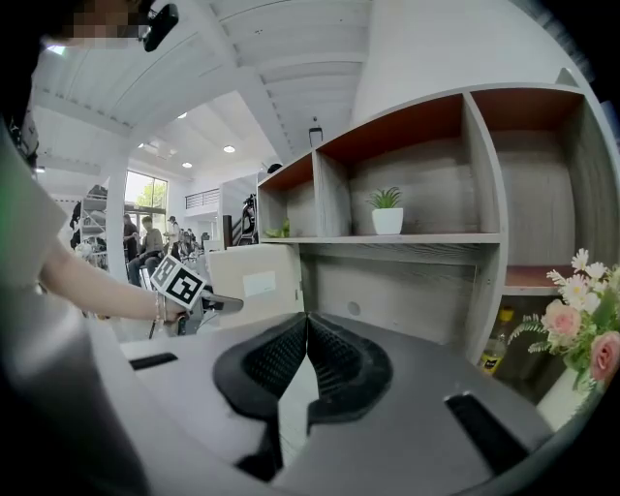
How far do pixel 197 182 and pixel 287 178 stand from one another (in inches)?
291.64

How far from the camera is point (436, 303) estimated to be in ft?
0.815

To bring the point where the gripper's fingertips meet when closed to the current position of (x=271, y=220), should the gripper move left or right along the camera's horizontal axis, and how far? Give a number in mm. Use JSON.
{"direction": "left", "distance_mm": 143}

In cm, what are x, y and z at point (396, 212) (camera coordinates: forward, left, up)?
(23.1, -15.3, 5.2)

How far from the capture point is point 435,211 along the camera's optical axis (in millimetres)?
248

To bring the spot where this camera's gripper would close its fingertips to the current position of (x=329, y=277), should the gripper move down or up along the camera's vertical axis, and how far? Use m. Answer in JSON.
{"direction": "down", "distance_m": 0.063}

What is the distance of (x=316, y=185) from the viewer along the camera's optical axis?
31.1 centimetres

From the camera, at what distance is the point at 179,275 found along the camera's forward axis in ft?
0.661

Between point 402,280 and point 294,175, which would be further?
point 294,175

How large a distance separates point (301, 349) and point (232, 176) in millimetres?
6334

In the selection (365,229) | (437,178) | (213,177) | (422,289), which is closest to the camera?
(437,178)

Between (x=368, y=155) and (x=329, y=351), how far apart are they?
0.406 metres

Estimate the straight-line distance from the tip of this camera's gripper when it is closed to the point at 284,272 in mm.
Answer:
385

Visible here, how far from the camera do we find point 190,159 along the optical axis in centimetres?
400.4

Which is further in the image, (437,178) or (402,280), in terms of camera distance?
(402,280)

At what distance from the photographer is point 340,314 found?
1.483ft

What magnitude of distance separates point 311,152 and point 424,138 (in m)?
0.256

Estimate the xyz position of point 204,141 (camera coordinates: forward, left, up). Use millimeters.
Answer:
(3344, 3177, 3062)

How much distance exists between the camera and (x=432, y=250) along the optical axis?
24.5cm

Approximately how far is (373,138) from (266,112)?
2.148 metres

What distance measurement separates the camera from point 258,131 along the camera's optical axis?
3.376 meters

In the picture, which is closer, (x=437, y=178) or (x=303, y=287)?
(x=437, y=178)

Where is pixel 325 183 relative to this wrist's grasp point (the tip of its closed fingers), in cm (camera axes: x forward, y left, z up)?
(21.6, -4.3, 18.9)

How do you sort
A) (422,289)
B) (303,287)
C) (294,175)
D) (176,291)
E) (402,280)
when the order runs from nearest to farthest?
(176,291) → (422,289) → (402,280) → (294,175) → (303,287)

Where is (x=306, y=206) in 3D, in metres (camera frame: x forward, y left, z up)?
(0.531, 0.010, 0.132)

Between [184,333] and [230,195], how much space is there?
141.03 inches

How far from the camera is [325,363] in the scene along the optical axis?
81 mm
